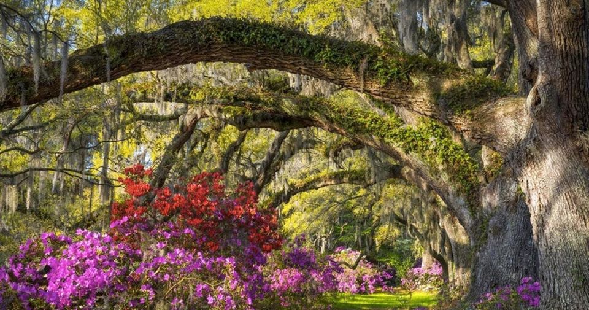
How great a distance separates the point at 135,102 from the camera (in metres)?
10.4

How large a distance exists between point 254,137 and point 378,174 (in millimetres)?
5769

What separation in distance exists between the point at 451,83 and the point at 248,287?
327 cm

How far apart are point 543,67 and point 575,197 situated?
1148 mm

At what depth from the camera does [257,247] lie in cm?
749

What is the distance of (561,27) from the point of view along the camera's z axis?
15.3 feet

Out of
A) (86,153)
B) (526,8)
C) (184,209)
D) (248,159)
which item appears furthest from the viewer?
(248,159)

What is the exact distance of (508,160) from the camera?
18.0 ft

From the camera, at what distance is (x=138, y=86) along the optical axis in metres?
10.2

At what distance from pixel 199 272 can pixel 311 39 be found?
112 inches

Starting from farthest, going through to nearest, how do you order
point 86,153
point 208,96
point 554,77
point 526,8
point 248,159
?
point 248,159, point 86,153, point 208,96, point 526,8, point 554,77

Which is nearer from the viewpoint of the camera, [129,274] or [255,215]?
[129,274]

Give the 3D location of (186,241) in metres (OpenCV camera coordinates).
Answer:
(-1.34, 1.07, 6.97)

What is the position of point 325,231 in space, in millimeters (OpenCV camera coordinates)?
(1142, 2804, 20719)

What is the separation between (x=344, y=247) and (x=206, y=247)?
678 inches

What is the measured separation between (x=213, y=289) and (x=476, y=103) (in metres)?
3.28

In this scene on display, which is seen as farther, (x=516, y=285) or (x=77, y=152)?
(x=77, y=152)

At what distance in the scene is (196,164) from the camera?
11.4 metres

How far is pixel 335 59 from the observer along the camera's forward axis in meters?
6.37

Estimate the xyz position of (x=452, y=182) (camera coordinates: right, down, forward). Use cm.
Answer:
(217, 38, 772)

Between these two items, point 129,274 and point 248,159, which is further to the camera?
point 248,159

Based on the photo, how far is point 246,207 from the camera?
7.74 meters

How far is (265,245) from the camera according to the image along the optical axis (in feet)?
25.3
